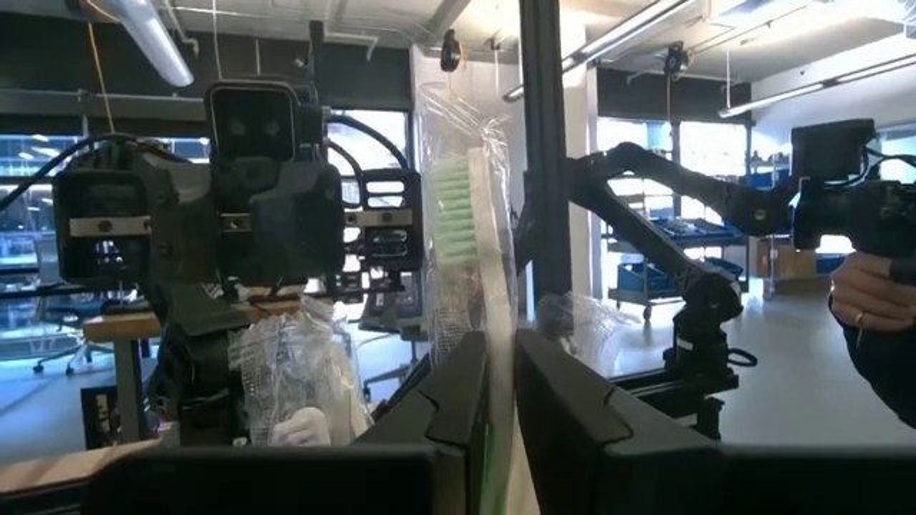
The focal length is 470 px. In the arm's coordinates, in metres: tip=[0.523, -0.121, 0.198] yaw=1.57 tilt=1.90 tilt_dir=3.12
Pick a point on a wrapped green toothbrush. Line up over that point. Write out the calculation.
Wrapped green toothbrush: pixel (465, 245)
Where the gripper would land: (503, 342)
Offset right in the picture ≈ -0.008 m
Offset up in the picture ≈ 0.010 m
Picture right, in the arm's axes = (cos(yaw), sin(yaw)) = (cos(1.57), sin(1.57)) = (0.001, 1.000)
Picture up, in the arm's axes = (-sin(yaw), cos(yaw)) = (-1.000, 0.001)
Move = offset right × picture right + offset up × picture up = -0.008 × (0.001, 1.000) + 0.010 × (-1.000, 0.001) = (-0.010, -0.008) m
New position = tip + move = (0.523, -0.121) + (-0.010, -0.008) = (0.513, -0.129) m
Length of the move = √((-0.010)² + (-0.008)²) = 0.013 m
Lined up to begin with (within 0.02 m)? 0.013 < 0.02, so yes
